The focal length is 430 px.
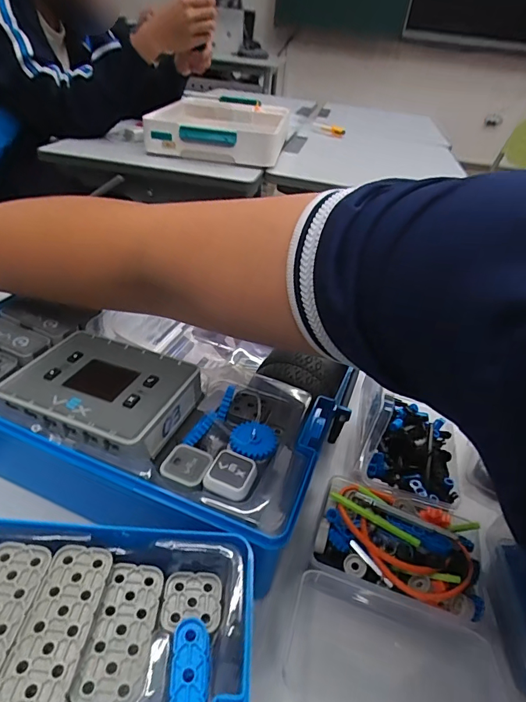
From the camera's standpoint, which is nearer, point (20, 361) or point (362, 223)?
point (362, 223)

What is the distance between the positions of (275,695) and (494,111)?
2520mm

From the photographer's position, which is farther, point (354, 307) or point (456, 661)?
point (456, 661)

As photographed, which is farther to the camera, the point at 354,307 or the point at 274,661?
the point at 274,661

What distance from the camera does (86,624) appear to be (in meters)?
0.166

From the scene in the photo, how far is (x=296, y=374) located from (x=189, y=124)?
797mm

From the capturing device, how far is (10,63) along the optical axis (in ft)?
2.990

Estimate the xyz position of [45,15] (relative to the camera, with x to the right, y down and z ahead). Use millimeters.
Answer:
(-516, -794, 1013)

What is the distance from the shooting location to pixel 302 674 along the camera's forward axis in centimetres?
21.8

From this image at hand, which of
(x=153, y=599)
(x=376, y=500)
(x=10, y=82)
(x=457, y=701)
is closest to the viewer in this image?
(x=153, y=599)

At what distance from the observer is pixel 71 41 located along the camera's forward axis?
109.4 cm

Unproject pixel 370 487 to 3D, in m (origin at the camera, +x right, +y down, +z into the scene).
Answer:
(0.070, 0.088, 0.278)

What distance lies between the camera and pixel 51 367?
0.271 metres

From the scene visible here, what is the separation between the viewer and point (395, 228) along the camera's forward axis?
0.576 ft

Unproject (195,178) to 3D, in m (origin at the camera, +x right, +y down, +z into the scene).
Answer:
(-0.138, -0.352, 0.877)

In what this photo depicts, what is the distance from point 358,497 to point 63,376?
0.200m

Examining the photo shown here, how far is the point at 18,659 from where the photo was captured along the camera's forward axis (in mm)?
155

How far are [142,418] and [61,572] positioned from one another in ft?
0.275

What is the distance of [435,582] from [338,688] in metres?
0.073

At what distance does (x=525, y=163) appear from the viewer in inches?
61.09

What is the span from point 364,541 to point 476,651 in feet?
0.246

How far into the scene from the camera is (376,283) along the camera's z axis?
0.177 meters

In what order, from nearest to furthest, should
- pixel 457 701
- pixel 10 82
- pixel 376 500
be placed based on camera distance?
pixel 457 701 < pixel 376 500 < pixel 10 82
